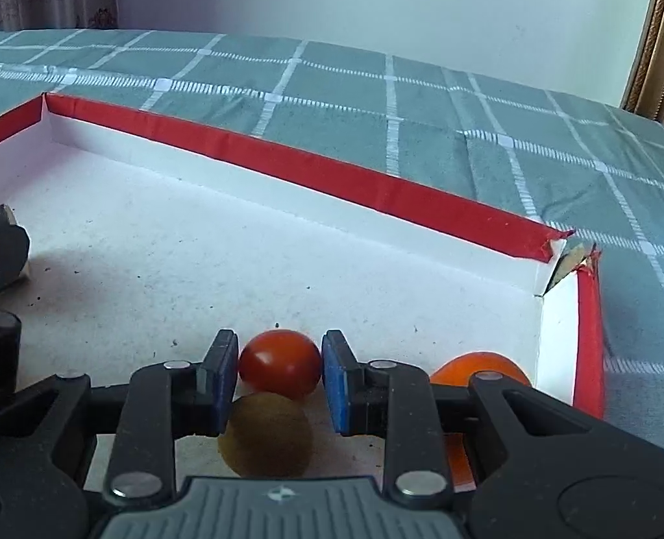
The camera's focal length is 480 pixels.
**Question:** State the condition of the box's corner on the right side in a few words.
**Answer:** Torn and split open

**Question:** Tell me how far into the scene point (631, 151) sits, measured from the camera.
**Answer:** 398 mm

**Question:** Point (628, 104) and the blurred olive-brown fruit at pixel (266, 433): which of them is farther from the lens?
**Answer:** point (628, 104)

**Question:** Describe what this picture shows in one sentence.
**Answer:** A black gripper holds its jaws on either side of a small red tomato in a white, red-edged box, with a brownish round object and an orange one nearby, all on a cloth-covered surface.

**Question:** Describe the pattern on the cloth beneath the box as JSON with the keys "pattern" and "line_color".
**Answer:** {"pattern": "checked grid", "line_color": "white"}

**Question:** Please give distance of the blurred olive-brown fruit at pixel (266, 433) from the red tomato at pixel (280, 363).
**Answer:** 21 mm

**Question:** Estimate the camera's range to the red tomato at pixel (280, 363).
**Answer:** 138 mm

